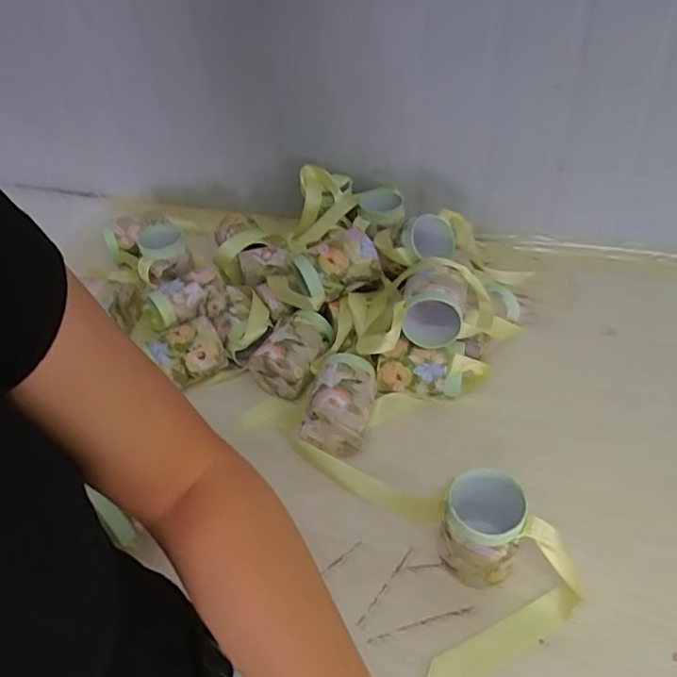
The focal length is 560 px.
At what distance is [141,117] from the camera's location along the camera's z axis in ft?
3.29

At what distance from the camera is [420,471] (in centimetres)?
60.8

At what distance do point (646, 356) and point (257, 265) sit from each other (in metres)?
0.52

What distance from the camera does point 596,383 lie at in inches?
26.60

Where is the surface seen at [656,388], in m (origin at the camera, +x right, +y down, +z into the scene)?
(0.376, 0.060, 0.663)

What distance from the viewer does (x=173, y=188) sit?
103.9 centimetres

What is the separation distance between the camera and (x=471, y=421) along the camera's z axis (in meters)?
0.66

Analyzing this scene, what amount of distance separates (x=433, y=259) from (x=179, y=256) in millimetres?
376

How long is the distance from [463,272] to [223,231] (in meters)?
0.41

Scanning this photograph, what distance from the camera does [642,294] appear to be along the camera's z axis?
78.3cm

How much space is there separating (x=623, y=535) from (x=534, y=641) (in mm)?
140

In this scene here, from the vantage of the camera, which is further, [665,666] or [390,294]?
[390,294]

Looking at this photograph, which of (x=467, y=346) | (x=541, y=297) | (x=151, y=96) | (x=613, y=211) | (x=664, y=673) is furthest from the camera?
(x=613, y=211)

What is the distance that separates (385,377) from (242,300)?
0.720ft

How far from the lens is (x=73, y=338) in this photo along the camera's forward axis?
0.787 ft

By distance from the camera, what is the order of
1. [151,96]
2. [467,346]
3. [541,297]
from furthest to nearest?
[151,96] > [541,297] > [467,346]

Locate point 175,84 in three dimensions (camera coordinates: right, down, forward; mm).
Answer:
(-270, -422, 931)

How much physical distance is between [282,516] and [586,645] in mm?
336

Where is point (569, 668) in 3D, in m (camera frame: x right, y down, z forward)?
(0.194, 0.277, 0.471)

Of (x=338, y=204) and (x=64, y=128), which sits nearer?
(x=338, y=204)

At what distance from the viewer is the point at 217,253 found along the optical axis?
85.3 centimetres

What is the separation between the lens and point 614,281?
2.671 feet

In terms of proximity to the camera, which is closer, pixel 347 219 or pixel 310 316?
pixel 310 316
